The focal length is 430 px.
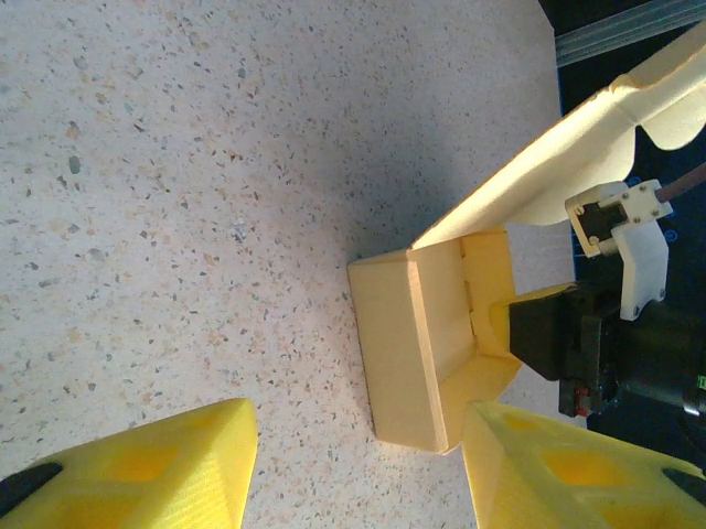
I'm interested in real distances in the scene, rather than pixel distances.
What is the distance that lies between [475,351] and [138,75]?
0.946 ft

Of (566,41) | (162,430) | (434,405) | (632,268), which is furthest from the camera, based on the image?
(566,41)

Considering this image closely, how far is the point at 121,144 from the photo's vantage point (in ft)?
0.47

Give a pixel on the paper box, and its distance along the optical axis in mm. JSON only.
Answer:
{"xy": [425, 341], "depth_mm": 209}

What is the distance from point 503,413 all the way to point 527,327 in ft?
0.70

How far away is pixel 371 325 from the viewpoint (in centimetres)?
22.5

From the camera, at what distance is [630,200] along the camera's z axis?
23.7cm

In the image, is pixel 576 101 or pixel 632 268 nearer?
pixel 632 268

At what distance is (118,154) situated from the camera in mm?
144

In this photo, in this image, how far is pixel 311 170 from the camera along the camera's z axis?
21.8 cm

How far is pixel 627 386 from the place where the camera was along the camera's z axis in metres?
0.25

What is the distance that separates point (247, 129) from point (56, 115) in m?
0.07

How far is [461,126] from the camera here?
0.38 meters

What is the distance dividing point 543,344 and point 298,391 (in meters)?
0.16

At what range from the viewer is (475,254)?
328mm

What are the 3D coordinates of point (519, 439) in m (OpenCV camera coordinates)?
(0.028, 0.029, 0.071)

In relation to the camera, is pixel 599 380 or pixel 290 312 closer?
pixel 290 312

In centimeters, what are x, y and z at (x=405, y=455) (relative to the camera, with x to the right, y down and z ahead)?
(3.2, 11.8, 26.3)
